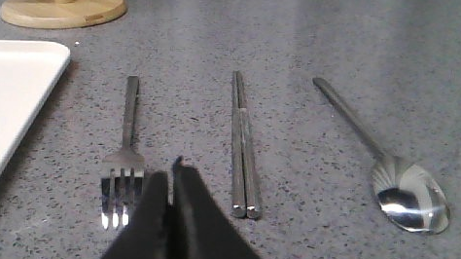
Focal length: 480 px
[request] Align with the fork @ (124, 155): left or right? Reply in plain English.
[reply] From the hand's current position, the fork @ (124, 155) is to the left.
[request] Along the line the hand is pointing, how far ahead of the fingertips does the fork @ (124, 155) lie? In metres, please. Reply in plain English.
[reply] Projected onto the approach axis, the distance from the fingertips to the fork @ (124, 155) comes to 0.149 metres.
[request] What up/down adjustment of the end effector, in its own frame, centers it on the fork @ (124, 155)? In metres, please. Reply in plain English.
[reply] The gripper's vertical error to the fork @ (124, 155), expressed in its own frame, is 0.072 metres down.
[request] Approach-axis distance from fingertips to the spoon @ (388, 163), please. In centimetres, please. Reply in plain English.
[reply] The forward distance from the fingertips along the approach axis to the spoon @ (388, 163) is 15.1 centimetres.
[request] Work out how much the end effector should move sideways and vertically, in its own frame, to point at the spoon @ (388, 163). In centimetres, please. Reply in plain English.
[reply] In gripper coordinates, pointing the fingers straight at the spoon @ (388, 163) calls for a shift of 12.7 centimetres right and 7.8 centimetres down.
